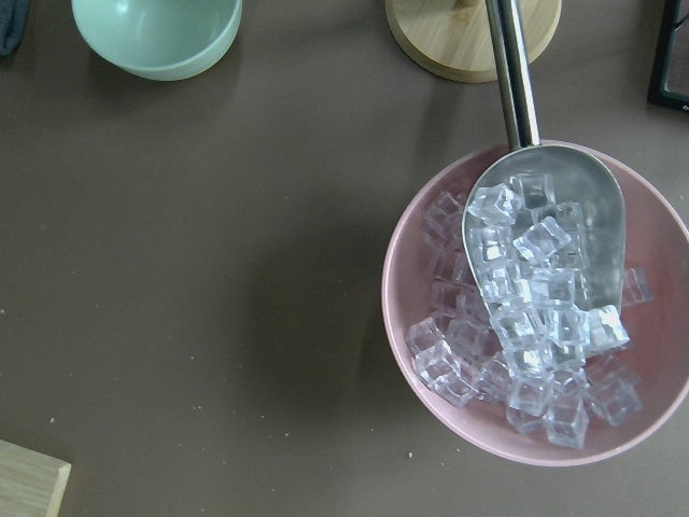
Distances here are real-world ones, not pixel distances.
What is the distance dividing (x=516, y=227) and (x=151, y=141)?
1.014 feet

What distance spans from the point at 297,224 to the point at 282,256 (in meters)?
0.030

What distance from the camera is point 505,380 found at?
0.324 metres

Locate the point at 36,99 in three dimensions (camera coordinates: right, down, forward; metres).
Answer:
(-0.274, -0.139, 0.438)

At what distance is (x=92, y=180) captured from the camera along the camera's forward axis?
1.399ft

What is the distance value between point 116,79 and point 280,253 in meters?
0.215

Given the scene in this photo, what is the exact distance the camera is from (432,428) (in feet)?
1.277

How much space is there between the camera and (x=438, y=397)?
32.6 centimetres

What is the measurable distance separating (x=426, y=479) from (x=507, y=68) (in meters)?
0.299

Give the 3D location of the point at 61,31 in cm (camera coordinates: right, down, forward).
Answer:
(-25.5, -20.3, 44.6)

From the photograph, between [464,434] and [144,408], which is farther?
[144,408]

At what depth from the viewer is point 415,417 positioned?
39.1cm

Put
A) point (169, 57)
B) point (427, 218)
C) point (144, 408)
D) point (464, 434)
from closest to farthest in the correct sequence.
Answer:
point (464, 434) < point (427, 218) < point (144, 408) < point (169, 57)

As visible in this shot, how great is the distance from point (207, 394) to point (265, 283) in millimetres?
100

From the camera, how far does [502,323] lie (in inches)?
12.27

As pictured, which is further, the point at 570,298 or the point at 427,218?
the point at 427,218

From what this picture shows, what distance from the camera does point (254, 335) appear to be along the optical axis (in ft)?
1.326

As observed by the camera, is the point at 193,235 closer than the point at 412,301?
No

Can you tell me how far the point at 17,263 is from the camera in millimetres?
420

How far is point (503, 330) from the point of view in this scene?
1.022 ft

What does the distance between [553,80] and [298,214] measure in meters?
0.244

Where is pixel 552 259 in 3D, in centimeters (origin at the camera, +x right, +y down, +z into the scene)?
(12.9, 0.1, 31.1)

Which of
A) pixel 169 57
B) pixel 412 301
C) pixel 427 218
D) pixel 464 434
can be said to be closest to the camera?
pixel 464 434
